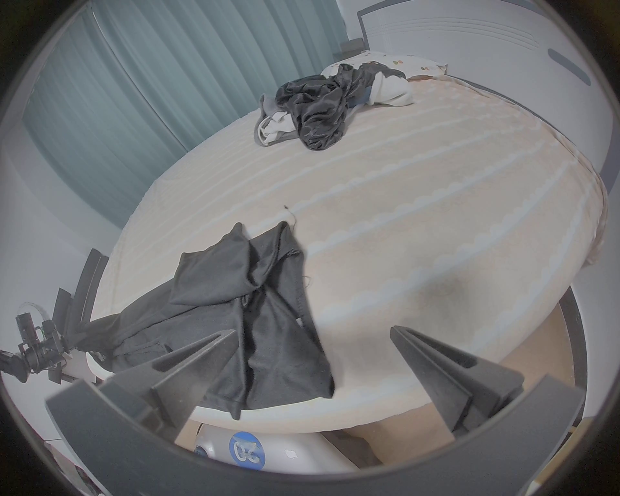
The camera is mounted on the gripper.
Find the distance between the spot at pixel [281, 332] and the camera.
5.7 in
Which is closer to the camera if you compare the spot at pixel [343, 262] and the spot at pixel [274, 223]?
the spot at pixel [343, 262]
How much extra depth does the spot at pixel [267, 182] have over the spot at pixel [418, 243]?
5.8 in
How far is the spot at pixel [274, 223] to the spot at pixel [193, 206]?
11.8 in
Estimate the distance from the camera to the spot at pixel [424, 157].
8.2 in
How far does the camera sit from the spot at pixel [193, 206]?
14.8 in
